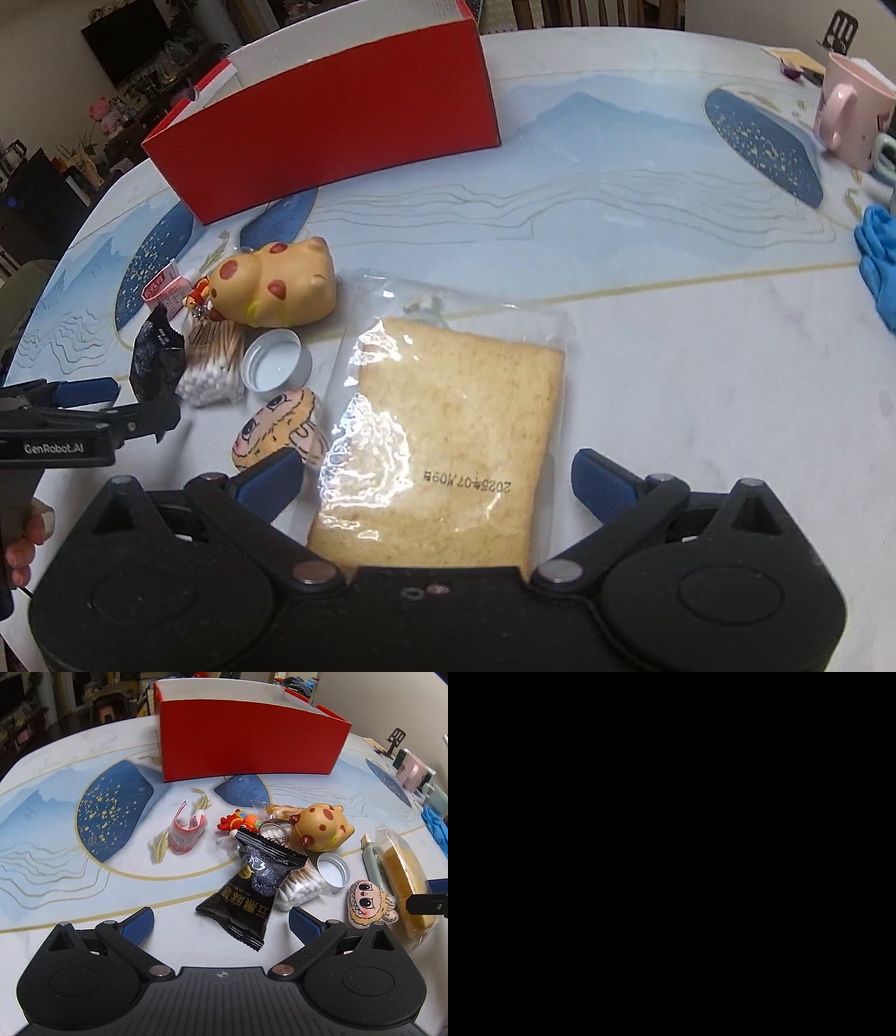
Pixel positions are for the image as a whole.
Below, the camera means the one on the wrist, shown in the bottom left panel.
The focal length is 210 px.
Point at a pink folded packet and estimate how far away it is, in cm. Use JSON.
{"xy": [187, 834], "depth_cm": 17.6}
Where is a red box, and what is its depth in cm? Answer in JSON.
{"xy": [247, 742], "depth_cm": 22.9}
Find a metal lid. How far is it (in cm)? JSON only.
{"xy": [334, 872], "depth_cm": 19.0}
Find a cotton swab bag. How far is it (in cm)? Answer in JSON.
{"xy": [300, 890], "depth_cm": 15.7}
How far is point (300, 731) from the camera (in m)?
0.228
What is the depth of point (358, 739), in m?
0.546
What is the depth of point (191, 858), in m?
0.189
